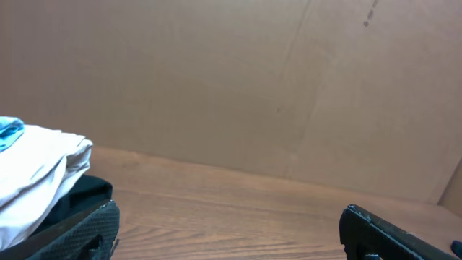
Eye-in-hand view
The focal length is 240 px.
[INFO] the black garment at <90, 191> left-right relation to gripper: left
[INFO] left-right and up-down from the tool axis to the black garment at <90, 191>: left: 221 mm / down: 173 mm
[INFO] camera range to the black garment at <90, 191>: 365 mm
